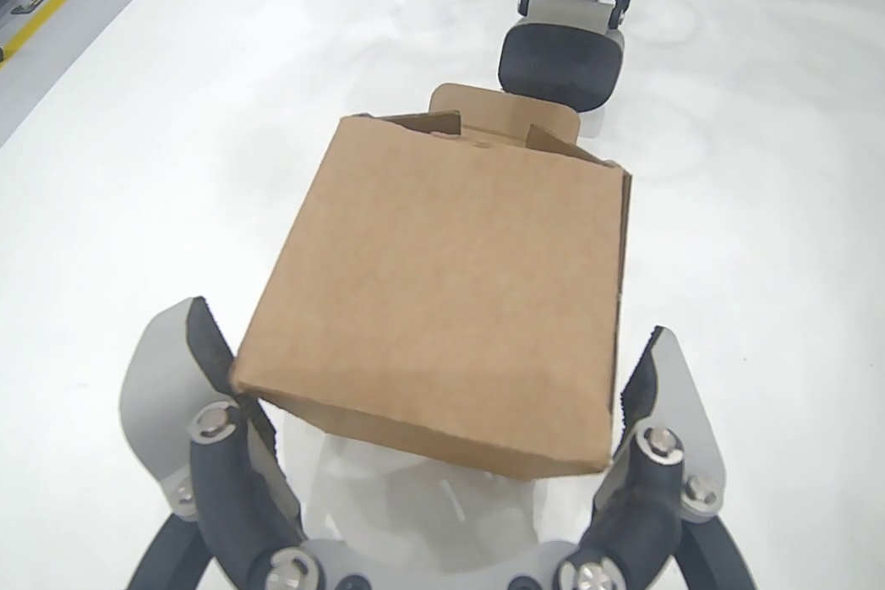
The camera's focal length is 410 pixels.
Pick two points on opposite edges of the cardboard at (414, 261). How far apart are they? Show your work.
Physical size ≈ 7.8 cm
Edge pixels: (290, 232), (617, 310)
Size in the image = √((617 - 290)² + (310 - 232)²) = 336 px
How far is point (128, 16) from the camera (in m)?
0.266
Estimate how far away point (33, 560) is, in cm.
13.5
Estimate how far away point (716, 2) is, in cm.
27.8
